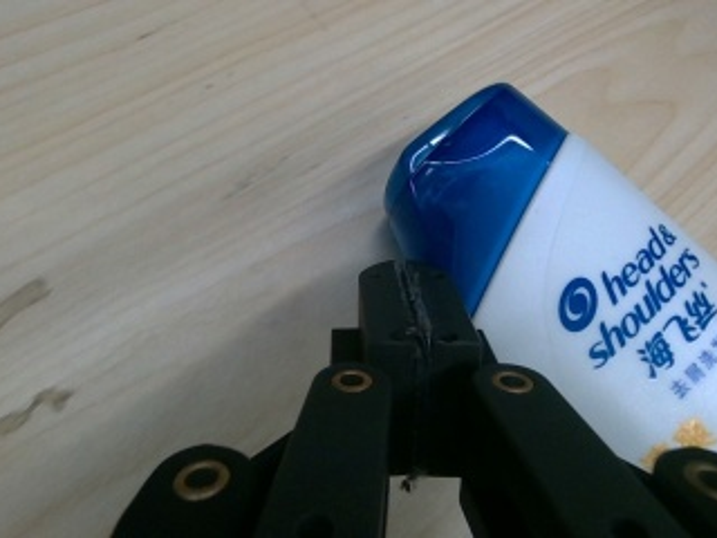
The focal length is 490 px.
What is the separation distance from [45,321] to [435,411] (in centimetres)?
9.7

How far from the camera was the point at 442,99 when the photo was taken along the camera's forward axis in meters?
0.15

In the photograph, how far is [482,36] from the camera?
15.7 centimetres

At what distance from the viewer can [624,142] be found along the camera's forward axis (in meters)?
0.15

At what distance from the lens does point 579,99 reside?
15.3cm

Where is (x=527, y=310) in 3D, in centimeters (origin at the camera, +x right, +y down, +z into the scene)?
(3.7, 0.9, 10.6)

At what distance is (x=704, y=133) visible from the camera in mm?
153

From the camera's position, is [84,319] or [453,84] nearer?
[84,319]

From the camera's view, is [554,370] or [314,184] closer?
[554,370]

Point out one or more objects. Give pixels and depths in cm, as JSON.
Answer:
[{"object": "bottle", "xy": [657, 326], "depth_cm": 10.7}]

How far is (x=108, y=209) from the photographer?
0.418ft

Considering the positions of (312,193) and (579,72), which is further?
(579,72)

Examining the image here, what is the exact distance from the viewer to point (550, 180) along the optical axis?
0.362ft

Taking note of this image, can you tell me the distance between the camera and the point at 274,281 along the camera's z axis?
125mm

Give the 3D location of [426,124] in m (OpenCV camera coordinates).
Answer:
(0.020, -0.043, 0.145)

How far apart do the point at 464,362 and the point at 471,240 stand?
1.14 inches

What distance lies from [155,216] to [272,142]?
3.8cm
